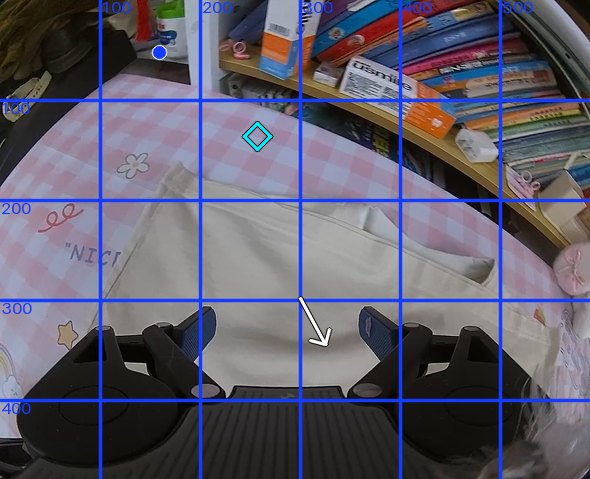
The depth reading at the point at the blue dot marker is 14 inches.
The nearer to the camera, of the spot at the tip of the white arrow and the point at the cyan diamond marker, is the spot at the tip of the white arrow.
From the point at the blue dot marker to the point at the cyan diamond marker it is 12 inches.
